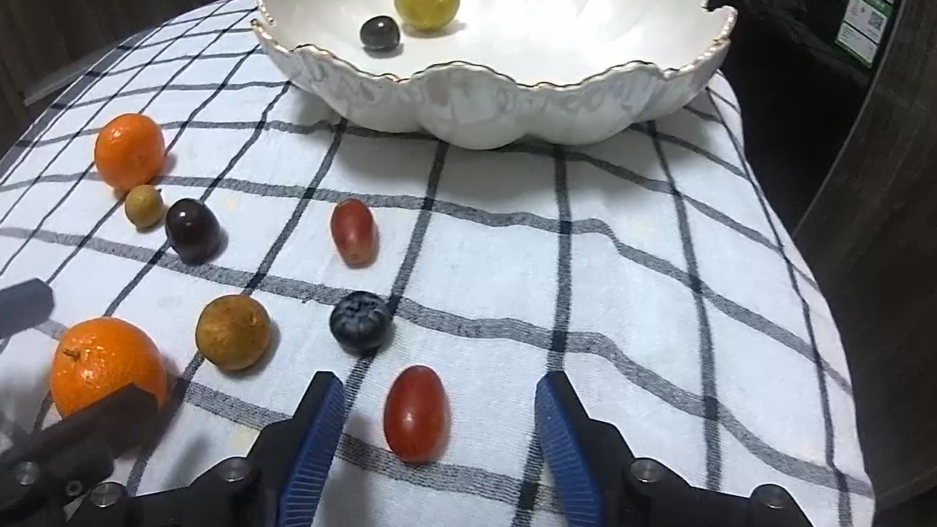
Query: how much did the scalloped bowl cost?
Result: Can't tell the bowl's price from a photo.
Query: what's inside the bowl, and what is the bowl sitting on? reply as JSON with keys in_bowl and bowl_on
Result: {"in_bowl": ["small dark round fruit", "yellow-green round fruit"], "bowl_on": "checked cloth"}
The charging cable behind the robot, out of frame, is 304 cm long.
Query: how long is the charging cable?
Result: 304 cm
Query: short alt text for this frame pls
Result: Gripper over fruit on a checked cloth
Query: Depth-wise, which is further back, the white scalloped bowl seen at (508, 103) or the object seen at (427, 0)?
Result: Of the white scalloped bowl seen at (508, 103) and the object seen at (427, 0), the more distant from the viewpoint is the object seen at (427, 0).
